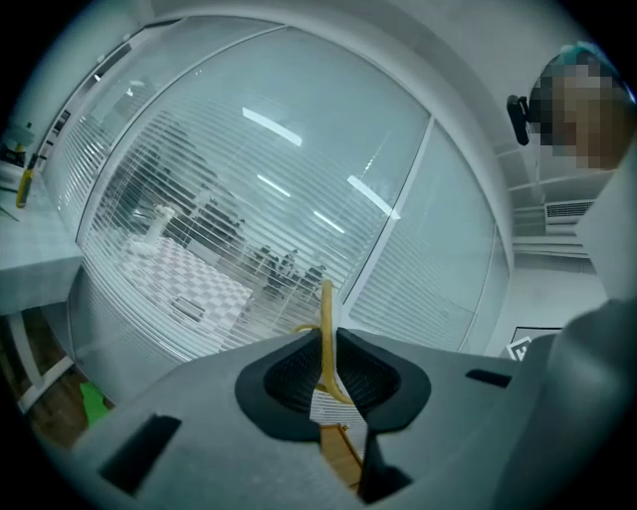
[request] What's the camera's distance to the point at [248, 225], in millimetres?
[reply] ~397 mm
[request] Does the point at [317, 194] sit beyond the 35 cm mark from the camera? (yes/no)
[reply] yes
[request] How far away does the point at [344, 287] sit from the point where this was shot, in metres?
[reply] ~0.495 m
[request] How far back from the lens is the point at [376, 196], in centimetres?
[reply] ~51.4 cm
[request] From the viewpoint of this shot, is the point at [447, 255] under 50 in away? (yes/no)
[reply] yes
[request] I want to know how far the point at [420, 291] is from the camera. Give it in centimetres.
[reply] ~60.6 cm
